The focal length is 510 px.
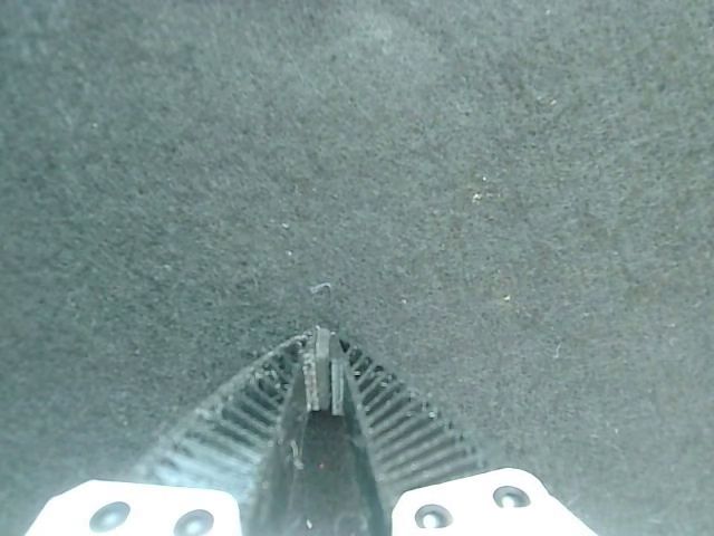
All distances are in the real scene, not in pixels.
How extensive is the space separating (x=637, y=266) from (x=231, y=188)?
0.342ft

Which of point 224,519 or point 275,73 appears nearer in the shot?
point 224,519

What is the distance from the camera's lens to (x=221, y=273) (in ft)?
0.41

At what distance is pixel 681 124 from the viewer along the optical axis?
12.6 centimetres

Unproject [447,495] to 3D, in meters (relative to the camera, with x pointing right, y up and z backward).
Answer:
(0.014, -0.034, -0.075)

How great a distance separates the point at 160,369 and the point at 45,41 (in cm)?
8.4

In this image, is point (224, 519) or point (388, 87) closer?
point (224, 519)

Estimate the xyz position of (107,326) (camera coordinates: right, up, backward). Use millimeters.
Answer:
(-61, -16, -127)

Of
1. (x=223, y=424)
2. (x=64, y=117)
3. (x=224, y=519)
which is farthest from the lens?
(x=64, y=117)

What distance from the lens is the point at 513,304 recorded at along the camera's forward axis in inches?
5.11

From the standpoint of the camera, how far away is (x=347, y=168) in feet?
0.41

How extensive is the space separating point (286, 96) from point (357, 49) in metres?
0.02

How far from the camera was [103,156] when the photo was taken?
0.12 metres

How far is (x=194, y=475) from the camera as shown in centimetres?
8.3

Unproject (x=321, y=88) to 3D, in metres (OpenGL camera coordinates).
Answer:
(-0.007, 0.042, -0.124)

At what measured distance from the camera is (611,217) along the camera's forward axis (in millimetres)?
128

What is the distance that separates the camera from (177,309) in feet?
0.42

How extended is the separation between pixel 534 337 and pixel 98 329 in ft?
0.36

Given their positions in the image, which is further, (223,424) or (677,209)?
(677,209)

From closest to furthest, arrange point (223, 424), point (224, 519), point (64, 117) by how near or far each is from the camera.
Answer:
1. point (224, 519)
2. point (223, 424)
3. point (64, 117)

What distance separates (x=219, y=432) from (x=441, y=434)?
4.0 cm

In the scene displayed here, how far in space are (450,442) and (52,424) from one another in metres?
0.10

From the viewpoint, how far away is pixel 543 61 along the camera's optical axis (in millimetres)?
123
